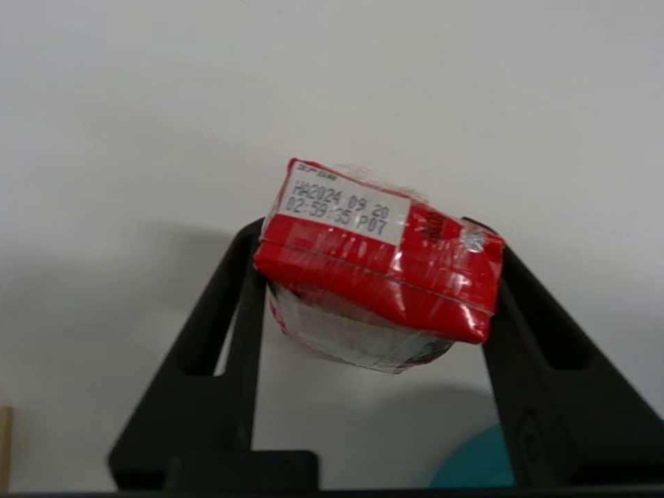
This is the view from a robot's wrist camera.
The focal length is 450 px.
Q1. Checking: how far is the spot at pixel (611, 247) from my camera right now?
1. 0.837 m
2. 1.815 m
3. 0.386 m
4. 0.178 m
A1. 4

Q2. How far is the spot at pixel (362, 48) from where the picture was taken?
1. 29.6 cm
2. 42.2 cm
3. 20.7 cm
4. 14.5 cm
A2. 3

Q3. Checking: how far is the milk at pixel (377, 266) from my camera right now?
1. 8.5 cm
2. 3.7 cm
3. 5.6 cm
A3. 1

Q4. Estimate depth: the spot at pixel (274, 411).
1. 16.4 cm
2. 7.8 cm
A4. 1

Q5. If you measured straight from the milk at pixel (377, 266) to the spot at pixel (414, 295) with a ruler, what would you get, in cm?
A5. 0.9 cm

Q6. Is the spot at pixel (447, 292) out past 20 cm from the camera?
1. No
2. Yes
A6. 1

